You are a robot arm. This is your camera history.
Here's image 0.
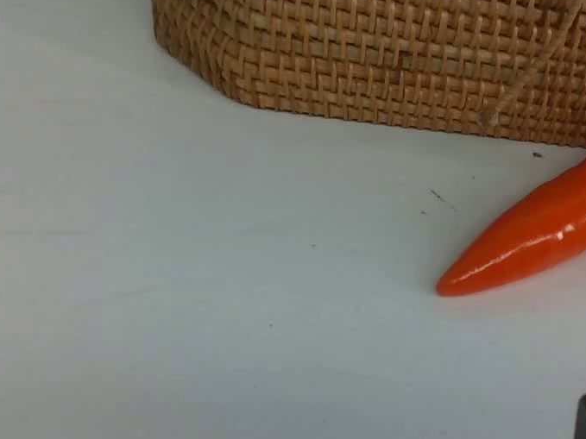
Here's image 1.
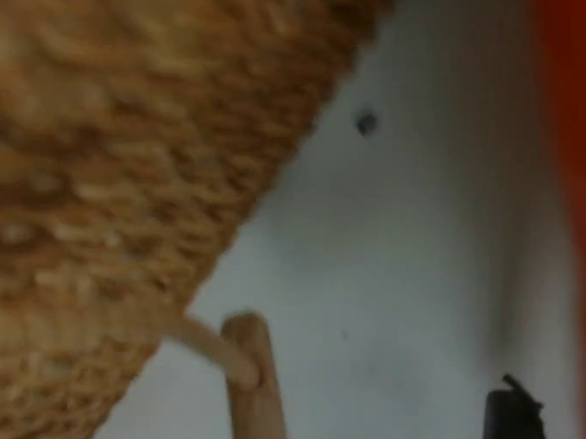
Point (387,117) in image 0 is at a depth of 12.7 inches.
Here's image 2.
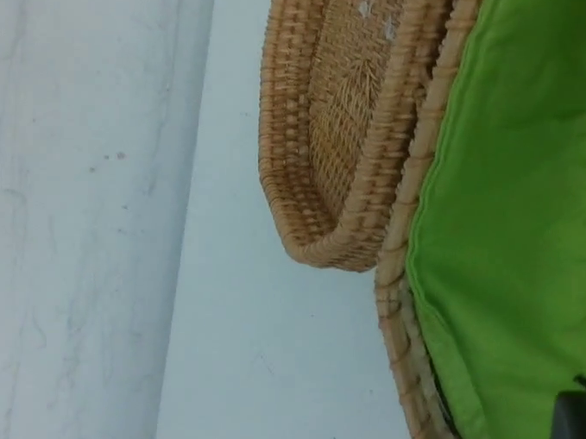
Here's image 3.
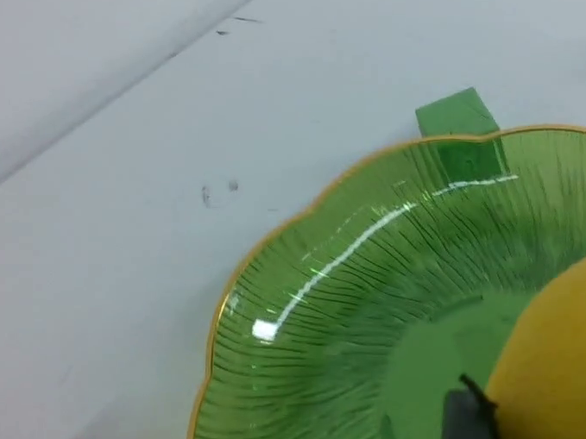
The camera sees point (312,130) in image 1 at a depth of 5.3 inches.
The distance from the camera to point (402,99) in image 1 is 5.1 inches.
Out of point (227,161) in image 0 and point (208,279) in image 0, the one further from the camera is point (227,161) in image 0.
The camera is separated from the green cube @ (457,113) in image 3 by 15.6 inches.
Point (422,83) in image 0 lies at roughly 12.3 inches from the camera.
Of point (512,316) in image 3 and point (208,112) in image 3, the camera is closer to point (512,316) in image 3.
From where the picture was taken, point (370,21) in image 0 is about 11.7 inches away.
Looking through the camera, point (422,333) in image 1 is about 5.1 inches away.
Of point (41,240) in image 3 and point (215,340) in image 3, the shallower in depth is point (215,340) in image 3.
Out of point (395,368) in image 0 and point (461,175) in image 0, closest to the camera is point (395,368) in image 0.
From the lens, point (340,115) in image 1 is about 5.2 inches away.
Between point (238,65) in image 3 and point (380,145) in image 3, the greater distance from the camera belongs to point (238,65) in image 3.
